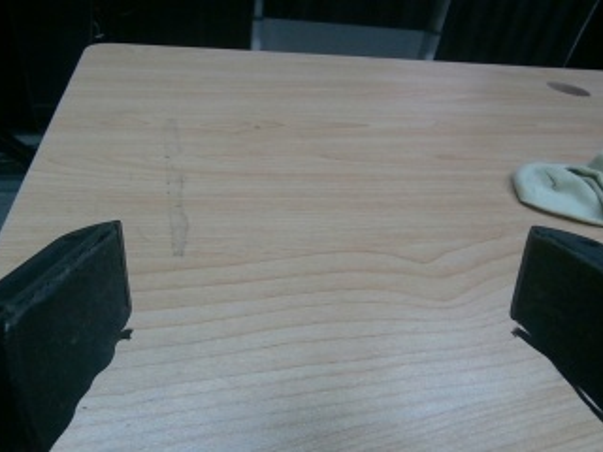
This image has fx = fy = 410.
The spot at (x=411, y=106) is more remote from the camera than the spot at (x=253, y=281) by two hundred nine millimetres.
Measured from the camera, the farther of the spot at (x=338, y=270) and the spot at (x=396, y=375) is the spot at (x=338, y=270).
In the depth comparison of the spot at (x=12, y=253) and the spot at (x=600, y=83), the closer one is the spot at (x=12, y=253).
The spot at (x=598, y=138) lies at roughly three hundred eighty-six millimetres from the camera.
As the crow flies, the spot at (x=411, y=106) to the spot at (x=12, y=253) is three hundred forty-two millimetres.
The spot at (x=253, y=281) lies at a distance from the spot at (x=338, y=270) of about forty-one millimetres.
